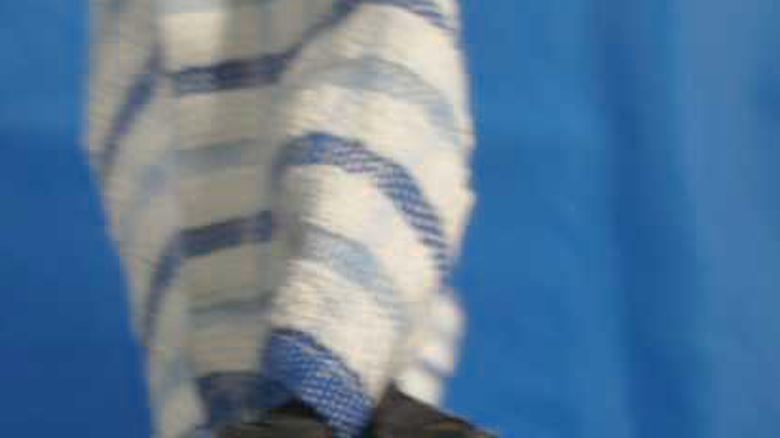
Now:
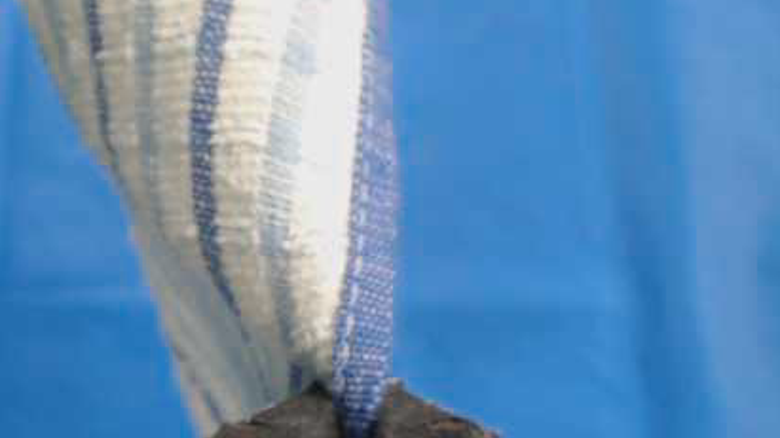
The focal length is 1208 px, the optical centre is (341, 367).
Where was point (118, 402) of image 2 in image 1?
[9, 250]
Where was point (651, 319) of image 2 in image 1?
[635, 163]
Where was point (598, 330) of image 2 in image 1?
[573, 175]
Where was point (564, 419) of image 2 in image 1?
[530, 279]
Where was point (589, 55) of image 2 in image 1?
out of view
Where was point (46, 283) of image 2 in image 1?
out of view
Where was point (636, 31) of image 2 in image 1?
out of view
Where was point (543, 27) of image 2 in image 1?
out of view
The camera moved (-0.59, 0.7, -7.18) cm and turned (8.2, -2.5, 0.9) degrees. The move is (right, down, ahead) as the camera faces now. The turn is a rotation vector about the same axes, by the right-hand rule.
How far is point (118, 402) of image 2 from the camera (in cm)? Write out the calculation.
Same point in image 1: (9, 250)
Lens distortion: small
Without the rotation = (9, 250) rotated by (-8.2, 2.5, -0.9) degrees = (66, 428)
Shift in x = 66 - 118 = -52 px
Pixels from centre = 66 - 341 = -275 px
Depth = (focal length · move right - pixels from centre · move ahead) / shift = (1208 · (-0.59) - (-275) · (-7.18)) / (-52) = (-712.72 - 1974.5) / (-52) = -2687.22 / (-52) = 51.7 cm
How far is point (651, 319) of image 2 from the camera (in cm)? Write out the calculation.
Same point in image 1: (635, 163)
Lens distortion: small
Without the rotation = (635, 163) rotated by (-8.2, 2.5, -0.9) degrees = (685, 332)
Shift in x = 685 - 651 = 34 px
Pixels from centre = 685 - 341 = 344 px
Depth = (focal length · move right - pixels from centre · move ahead) / shift = (1208 · (-0.59) - 344 · (-7.18)) / 34 = (-712.72 - (-2469.92)) / 34 = 1757.2 / 34 = 51.7 cm
